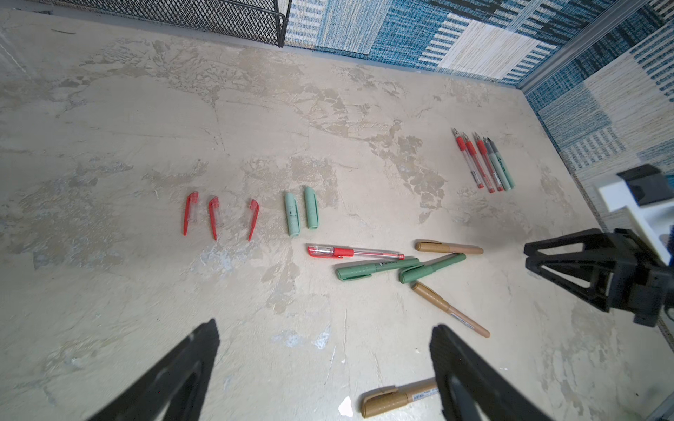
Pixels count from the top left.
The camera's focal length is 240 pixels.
The scattered pens near 377,267 is at a depth of 33 cm.
Depth comparison of point 601,114 and point 189,59: the farther is point 601,114.
The distance separating the scattered pens near 377,267 and point 541,376 is roughly 31 cm.
distance from point 248,166 to point 437,400 is roughly 38 cm
The depth of point 248,166 is 34 cm.
Point 227,244 lies at roughly 29 cm from the camera.
From the viewpoint of this photo, point 417,248 is 37 cm away.
